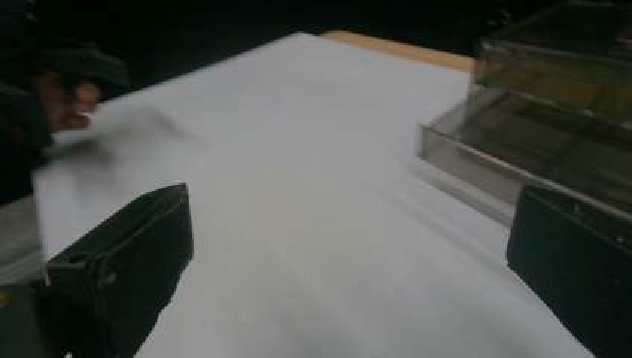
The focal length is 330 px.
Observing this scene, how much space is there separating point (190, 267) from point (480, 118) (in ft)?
0.841

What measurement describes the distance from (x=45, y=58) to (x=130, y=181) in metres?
0.143

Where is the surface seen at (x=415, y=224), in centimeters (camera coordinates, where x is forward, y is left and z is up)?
(24.5, -7.5, -3.5)

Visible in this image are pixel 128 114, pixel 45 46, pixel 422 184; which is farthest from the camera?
pixel 128 114

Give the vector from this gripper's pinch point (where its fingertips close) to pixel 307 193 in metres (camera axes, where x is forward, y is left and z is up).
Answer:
(0.176, 0.016, -0.006)

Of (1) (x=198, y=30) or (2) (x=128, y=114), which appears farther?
(1) (x=198, y=30)

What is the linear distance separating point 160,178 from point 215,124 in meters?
0.107

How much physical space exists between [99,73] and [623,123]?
440 millimetres

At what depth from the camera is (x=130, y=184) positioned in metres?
0.333

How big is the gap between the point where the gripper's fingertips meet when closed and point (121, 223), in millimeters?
67

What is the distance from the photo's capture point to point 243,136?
37.9 centimetres

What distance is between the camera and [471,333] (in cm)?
18.0

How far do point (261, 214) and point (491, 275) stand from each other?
0.574 feet

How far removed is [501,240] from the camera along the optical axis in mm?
224

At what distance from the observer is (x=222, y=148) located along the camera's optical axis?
14.29 inches

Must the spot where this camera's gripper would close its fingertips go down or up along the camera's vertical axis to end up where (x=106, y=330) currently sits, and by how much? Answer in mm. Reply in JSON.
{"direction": "down", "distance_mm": 20}

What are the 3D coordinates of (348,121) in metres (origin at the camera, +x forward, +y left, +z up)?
(0.375, -0.038, 0.066)

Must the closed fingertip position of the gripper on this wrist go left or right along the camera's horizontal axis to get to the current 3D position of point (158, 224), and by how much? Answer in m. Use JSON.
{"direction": "left", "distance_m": 0.044}

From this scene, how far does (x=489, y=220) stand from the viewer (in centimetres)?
23.9

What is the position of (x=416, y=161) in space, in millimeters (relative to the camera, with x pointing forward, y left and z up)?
(302, -94, 16)

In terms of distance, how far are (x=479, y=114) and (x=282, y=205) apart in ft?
0.587

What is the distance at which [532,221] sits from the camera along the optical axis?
3.22 inches

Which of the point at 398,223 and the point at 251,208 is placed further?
the point at 251,208

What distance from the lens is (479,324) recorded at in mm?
183

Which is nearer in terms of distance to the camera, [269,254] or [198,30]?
[269,254]

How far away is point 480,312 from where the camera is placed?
0.188m

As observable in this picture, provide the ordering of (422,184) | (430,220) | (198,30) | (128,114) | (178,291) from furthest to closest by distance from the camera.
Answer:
(198,30) > (128,114) > (422,184) > (430,220) > (178,291)
